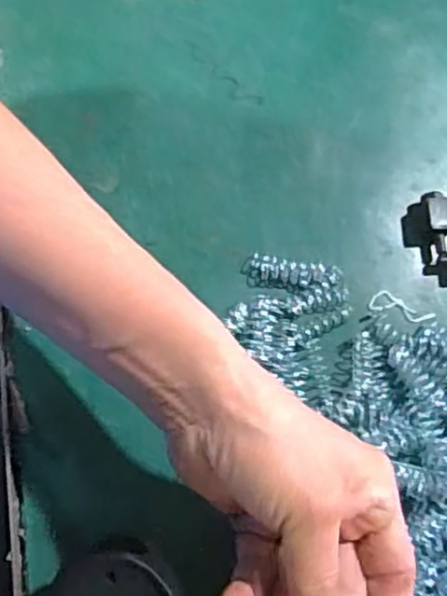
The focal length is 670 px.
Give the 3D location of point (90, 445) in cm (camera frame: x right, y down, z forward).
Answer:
(-7.4, 8.2, 37.1)

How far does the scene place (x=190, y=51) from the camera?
42.4 cm

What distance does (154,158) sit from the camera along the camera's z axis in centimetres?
41.0

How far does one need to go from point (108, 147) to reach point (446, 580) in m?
0.308

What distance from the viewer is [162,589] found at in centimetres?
31.2

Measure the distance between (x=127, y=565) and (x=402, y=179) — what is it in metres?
0.271

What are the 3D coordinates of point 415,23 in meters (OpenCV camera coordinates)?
(0.124, -0.178, 0.432)

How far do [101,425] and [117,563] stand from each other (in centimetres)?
8.3

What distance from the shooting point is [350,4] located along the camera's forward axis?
43.9cm

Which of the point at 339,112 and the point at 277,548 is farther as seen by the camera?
the point at 339,112

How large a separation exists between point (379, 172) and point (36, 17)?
23.8 cm

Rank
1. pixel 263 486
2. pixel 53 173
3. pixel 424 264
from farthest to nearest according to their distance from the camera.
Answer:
pixel 424 264 > pixel 53 173 > pixel 263 486

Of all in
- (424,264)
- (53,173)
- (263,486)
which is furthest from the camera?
(424,264)

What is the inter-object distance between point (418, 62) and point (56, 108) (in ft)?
0.754

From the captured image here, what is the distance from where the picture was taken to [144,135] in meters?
0.410

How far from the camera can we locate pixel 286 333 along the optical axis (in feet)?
1.269

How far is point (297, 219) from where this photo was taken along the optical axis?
16.10 inches

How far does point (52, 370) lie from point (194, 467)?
0.429 ft

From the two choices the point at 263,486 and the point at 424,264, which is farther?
the point at 424,264

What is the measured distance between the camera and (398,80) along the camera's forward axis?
1.393ft

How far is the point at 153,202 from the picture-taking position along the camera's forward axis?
408 mm

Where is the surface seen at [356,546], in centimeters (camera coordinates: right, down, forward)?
(5.7, 10.6, 28.5)
